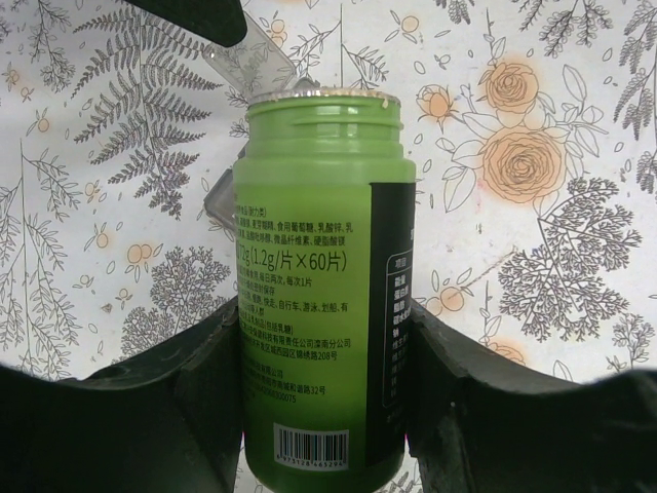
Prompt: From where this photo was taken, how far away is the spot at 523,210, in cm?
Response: 20.4 centimetres

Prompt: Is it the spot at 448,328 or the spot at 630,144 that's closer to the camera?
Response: the spot at 448,328

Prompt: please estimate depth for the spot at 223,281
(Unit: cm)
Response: 23.0 centimetres

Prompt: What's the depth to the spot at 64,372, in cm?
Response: 24.4 centimetres

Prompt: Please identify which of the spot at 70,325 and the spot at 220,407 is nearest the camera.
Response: the spot at 220,407

